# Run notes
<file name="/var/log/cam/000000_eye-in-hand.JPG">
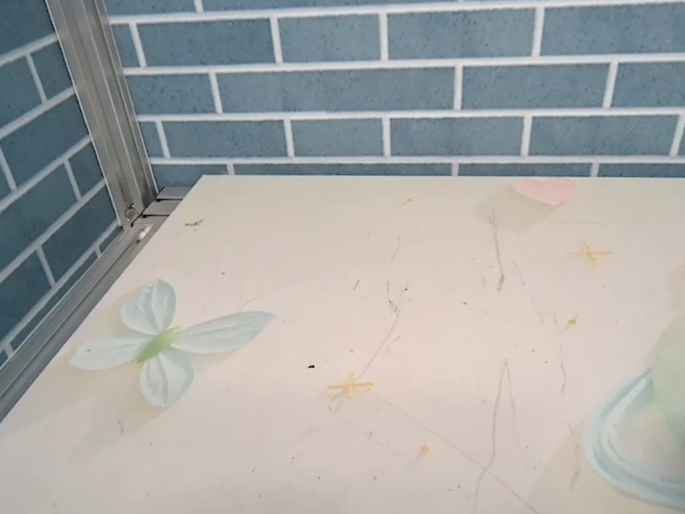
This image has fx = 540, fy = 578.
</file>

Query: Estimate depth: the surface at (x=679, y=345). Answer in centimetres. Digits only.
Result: 28.6
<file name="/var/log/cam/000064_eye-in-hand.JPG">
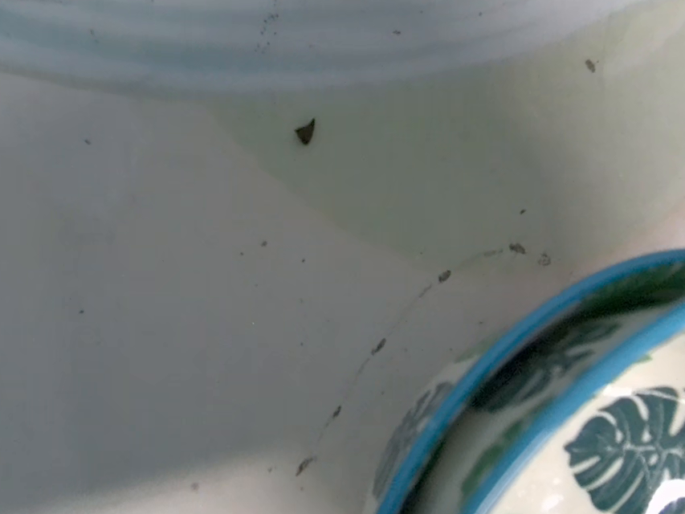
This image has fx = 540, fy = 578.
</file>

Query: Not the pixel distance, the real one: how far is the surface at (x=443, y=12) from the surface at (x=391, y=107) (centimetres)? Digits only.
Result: 2.4
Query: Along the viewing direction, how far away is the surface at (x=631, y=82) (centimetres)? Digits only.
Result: 13.5
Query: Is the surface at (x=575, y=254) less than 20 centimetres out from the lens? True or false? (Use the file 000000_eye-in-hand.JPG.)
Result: false
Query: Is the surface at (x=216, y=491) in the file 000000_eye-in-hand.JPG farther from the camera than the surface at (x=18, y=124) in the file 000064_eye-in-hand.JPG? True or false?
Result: true
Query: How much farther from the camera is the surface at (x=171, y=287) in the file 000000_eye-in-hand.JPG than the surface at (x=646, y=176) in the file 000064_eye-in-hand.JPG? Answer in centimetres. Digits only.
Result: 22.4
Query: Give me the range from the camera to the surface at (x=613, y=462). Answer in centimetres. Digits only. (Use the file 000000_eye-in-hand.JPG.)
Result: 23.5
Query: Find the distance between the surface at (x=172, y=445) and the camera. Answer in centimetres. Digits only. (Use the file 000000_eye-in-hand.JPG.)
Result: 26.5
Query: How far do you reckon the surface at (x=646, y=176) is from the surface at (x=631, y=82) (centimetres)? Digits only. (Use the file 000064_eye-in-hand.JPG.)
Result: 2.4
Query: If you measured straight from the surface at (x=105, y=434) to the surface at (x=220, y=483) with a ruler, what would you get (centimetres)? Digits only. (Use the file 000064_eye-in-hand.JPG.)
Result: 2.5
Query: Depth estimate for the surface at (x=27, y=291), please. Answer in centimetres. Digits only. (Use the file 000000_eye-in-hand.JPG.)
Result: 42.8
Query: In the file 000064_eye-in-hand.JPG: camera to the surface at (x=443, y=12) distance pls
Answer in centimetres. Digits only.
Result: 11.9
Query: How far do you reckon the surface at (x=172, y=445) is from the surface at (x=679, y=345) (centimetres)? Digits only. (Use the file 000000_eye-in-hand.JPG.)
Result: 26.8
